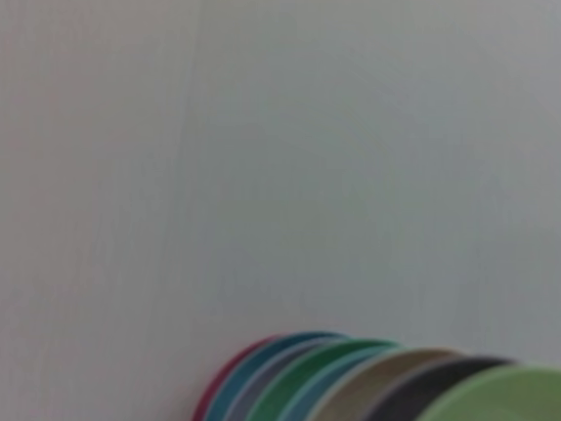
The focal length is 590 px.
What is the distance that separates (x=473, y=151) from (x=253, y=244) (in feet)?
0.702

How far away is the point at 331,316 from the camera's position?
0.519m

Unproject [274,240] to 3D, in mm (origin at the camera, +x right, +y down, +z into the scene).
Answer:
(-5, 26, 514)

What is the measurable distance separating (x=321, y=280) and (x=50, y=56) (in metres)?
0.292

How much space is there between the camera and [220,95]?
51.9 cm

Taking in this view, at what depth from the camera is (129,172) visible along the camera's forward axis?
498mm

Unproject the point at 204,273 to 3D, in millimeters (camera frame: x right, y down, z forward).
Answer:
(-64, 53, 502)

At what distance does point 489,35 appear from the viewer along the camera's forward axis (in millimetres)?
539

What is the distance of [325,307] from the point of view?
0.518 m

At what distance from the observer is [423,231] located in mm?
532

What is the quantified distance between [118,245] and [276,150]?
0.156m

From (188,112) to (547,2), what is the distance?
0.334 metres

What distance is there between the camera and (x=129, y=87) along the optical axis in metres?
0.502

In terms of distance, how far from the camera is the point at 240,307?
0.504 metres

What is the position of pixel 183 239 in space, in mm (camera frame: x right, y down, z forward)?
(-82, 25, 501)

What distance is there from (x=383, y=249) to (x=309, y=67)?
6.90 inches

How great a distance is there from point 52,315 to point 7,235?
71mm

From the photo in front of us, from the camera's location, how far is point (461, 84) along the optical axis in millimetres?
541
